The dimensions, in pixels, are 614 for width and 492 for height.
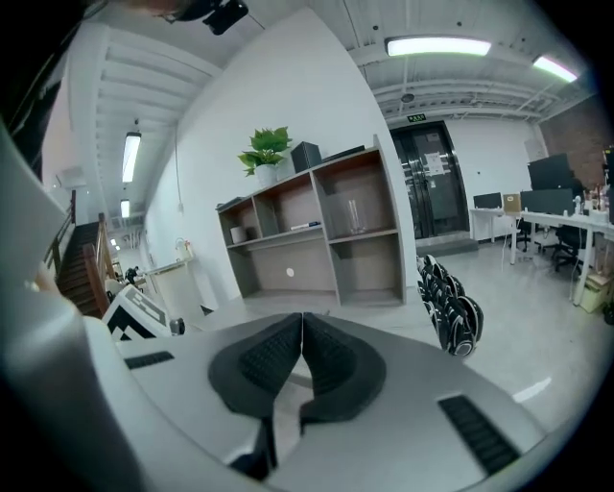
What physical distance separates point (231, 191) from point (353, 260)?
0.87 m

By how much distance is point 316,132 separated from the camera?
572 mm

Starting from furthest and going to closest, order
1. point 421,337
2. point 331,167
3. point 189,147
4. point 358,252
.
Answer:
point 189,147 → point 358,252 → point 331,167 → point 421,337

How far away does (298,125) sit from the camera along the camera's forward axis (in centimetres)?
59.7

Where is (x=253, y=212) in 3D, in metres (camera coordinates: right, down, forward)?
(-0.315, -0.181, 0.832)

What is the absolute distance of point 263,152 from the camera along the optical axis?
0.57 meters

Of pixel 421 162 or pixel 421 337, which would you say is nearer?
pixel 421 337

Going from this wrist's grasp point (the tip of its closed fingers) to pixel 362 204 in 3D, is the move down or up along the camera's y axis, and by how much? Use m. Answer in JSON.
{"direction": "up", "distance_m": 0.213}

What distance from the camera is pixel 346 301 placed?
1.917ft

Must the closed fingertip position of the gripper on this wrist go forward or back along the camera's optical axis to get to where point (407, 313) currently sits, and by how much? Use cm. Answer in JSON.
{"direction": "forward", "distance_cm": 29.0}

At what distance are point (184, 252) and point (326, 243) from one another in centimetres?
145.9

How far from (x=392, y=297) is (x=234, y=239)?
2.771 ft

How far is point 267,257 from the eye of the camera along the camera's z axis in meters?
0.85

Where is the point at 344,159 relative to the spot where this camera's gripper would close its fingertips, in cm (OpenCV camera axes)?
(13.8, -33.6, 33.4)

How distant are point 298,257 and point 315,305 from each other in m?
0.26

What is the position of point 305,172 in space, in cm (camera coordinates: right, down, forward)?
(-0.2, -26.2, 50.7)

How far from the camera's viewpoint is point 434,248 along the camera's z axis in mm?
2408

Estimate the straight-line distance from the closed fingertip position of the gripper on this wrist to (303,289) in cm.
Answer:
71.7

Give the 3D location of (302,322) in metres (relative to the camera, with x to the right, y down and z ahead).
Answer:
(-0.003, 0.061, 0.103)

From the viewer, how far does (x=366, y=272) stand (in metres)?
0.62

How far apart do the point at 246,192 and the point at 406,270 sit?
3.106ft

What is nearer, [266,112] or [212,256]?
[266,112]

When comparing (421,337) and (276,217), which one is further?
(276,217)

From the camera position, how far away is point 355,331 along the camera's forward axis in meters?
0.08

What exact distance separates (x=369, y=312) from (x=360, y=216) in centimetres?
35.9

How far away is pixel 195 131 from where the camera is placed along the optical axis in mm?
994

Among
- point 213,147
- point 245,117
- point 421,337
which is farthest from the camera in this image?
point 213,147
